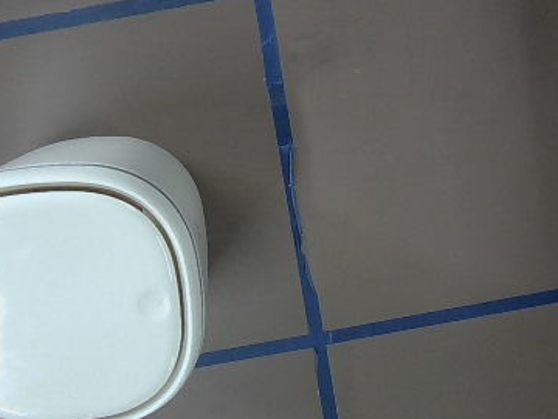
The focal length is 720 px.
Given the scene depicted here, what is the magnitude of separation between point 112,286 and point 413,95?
22.8cm

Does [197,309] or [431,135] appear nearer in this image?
[197,309]

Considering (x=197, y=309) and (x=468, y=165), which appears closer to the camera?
(x=197, y=309)

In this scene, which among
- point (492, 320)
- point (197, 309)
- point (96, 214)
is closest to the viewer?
point (96, 214)

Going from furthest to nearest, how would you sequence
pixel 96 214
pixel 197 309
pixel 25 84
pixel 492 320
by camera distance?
pixel 492 320 > pixel 25 84 > pixel 197 309 > pixel 96 214

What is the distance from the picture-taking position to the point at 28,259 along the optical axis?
12.93 inches

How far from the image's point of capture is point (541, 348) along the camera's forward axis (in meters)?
0.504

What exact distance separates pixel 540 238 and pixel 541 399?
0.121m

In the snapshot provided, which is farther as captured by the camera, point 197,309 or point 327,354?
point 327,354

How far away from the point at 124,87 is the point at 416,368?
27.4 centimetres

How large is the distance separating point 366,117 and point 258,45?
0.082m

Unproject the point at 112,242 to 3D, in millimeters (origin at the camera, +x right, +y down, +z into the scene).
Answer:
(-76, 15, 328)

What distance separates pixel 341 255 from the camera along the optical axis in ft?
1.573

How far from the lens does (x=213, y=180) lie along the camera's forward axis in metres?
0.462

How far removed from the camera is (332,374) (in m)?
0.503

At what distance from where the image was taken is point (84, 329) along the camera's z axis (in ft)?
1.110

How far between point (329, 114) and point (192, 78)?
89mm

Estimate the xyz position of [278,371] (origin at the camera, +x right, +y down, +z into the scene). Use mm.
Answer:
(-1, 112, 500)

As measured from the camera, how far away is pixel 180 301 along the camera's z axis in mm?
340

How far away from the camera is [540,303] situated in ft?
1.624

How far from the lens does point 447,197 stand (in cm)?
47.2

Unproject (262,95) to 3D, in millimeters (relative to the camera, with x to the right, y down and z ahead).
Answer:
(-10, -72, 449)

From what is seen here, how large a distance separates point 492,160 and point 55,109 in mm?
281
